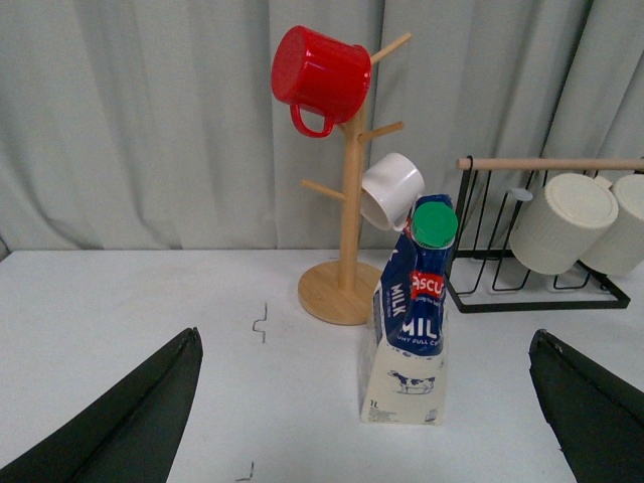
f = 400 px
Along the camera's viewing axis, pixel 180,360 is 8.6 cm out.
Of pixel 220,376 and pixel 482,168, the more distant from the viewpoint is pixel 482,168.
Looking through the camera, pixel 49,189 is about 53.8 cm away.
Comparing pixel 84,109 and pixel 604,292, the smaller distance from the camera belongs to pixel 84,109.
The Euclidean distance from pixel 604,292 to pixel 84,109 measures 70.2 cm.
